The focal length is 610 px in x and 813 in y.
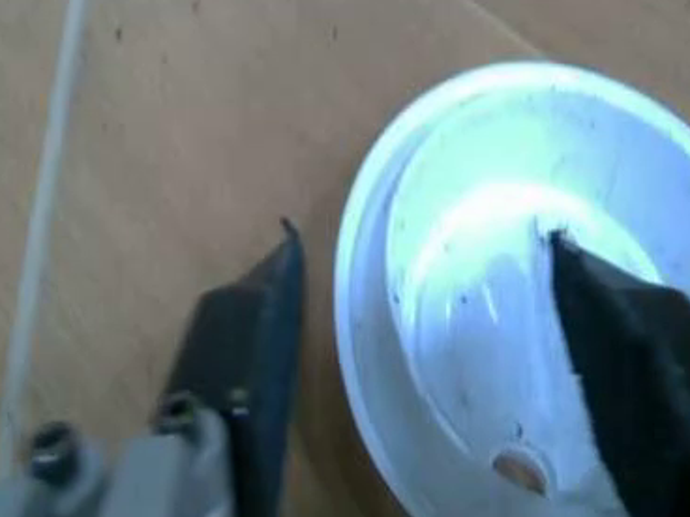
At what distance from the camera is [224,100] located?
0.17 metres

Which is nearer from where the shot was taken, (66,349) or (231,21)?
(66,349)

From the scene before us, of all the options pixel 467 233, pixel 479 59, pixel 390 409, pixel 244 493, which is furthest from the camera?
pixel 479 59

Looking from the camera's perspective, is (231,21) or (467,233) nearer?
(467,233)

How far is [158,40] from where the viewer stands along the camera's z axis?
0.18m

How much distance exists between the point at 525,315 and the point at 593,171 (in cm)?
3.2

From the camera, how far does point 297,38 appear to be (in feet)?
0.59

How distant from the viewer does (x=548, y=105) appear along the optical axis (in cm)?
14.1

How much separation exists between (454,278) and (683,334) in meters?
0.05

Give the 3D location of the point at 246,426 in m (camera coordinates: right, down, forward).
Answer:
(-0.014, 0.018, 0.087)

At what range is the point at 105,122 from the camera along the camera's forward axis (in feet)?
0.56

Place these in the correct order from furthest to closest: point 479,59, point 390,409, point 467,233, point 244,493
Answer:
point 479,59, point 467,233, point 390,409, point 244,493

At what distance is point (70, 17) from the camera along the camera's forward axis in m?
0.19

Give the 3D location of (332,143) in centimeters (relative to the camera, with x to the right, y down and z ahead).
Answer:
(-0.3, -2.3, 16.6)

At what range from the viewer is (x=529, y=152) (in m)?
0.14

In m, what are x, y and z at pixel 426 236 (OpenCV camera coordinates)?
(0.019, -0.004, 0.141)

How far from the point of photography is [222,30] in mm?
183

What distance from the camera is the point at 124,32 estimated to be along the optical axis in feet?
0.60

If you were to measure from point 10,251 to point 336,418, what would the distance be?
90 mm

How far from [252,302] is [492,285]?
6.0 cm

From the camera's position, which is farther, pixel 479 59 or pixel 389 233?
pixel 479 59

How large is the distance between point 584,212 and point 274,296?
82 mm

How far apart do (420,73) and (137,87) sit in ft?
0.27
